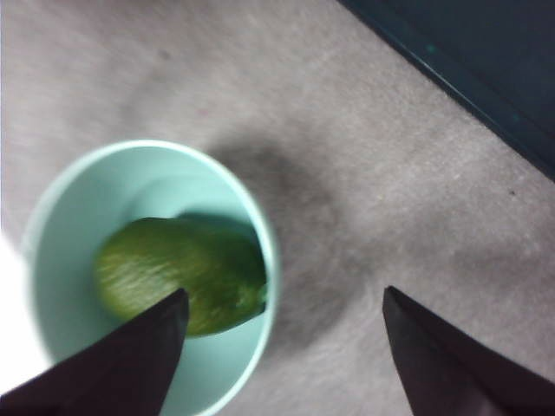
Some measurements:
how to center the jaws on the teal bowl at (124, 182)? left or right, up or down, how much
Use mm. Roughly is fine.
Left: 77 millimetres and up: 15 millimetres
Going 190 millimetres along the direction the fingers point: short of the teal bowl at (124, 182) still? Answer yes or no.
No
